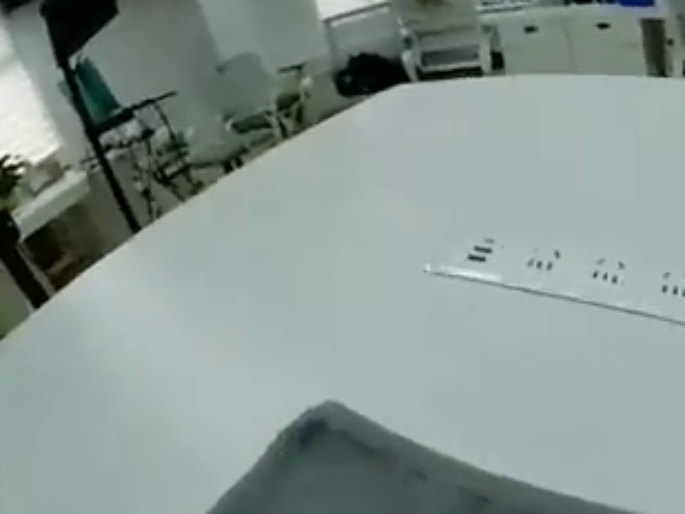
Relative to the camera, the spot at 140,391 is deeper than the power strip at 646,284 by 6 centimeters.
The camera sees the spot at 428,273 at a depth of 30 centimeters.
In this image, the depth of the spot at 420,439 is roughly 19 centimeters.
